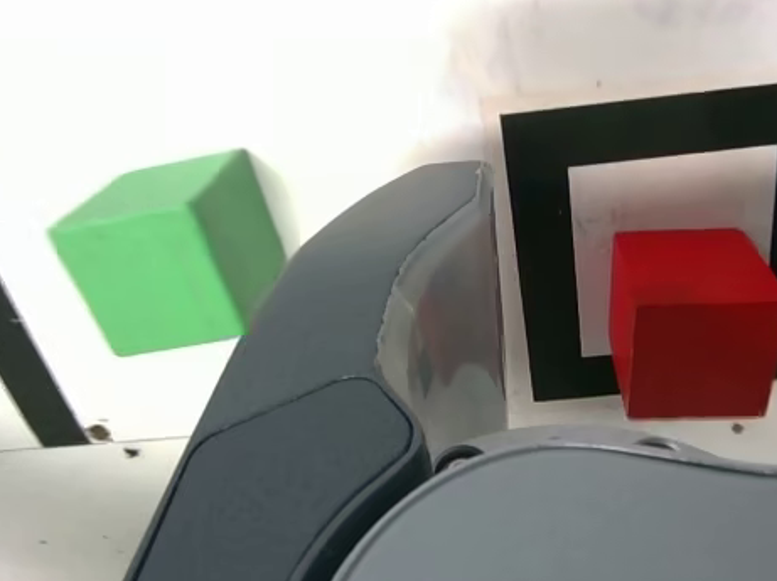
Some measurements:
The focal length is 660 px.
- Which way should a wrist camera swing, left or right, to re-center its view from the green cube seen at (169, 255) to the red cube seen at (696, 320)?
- right
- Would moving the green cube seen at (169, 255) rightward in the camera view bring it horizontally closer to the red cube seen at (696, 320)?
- yes
